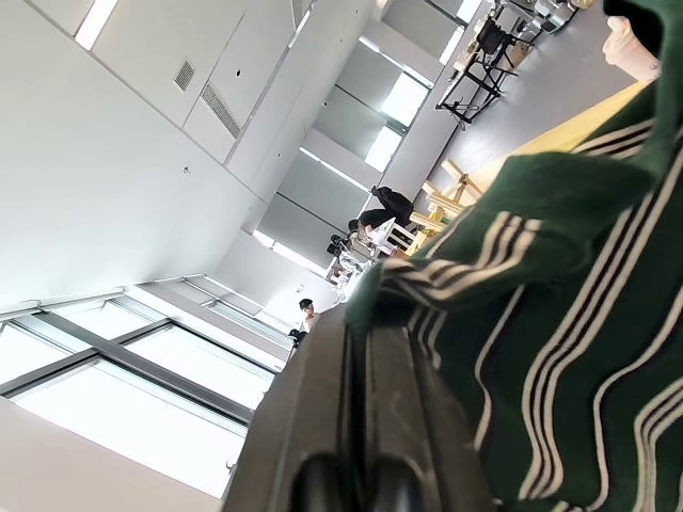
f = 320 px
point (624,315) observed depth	11.5 cm
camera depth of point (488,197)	11.8 cm
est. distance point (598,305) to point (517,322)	3.3 cm
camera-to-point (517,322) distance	10.6 cm
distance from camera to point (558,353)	11.1 cm
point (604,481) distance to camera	12.4 cm
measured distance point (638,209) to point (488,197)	4.8 cm
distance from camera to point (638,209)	10.8 cm
